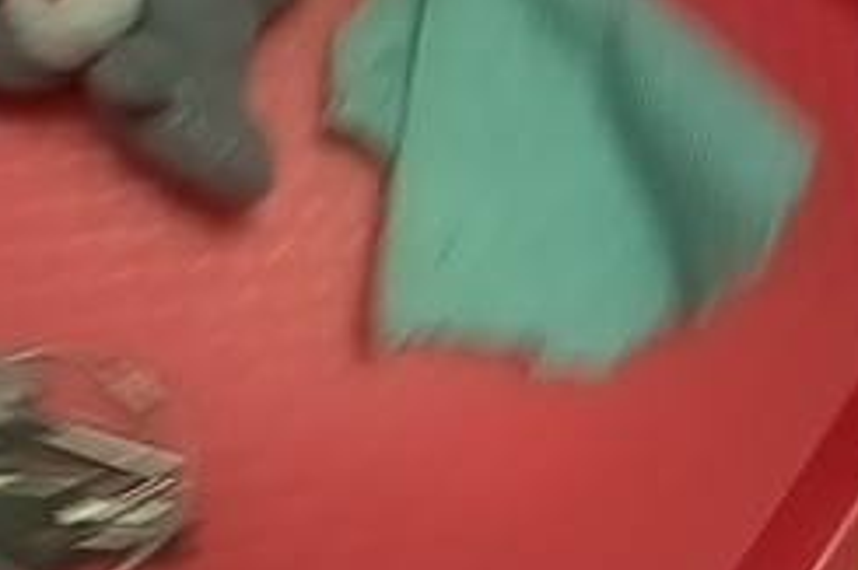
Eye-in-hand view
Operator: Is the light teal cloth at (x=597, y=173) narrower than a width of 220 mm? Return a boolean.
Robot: true
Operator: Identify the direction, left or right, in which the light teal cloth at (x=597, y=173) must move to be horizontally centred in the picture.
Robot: left
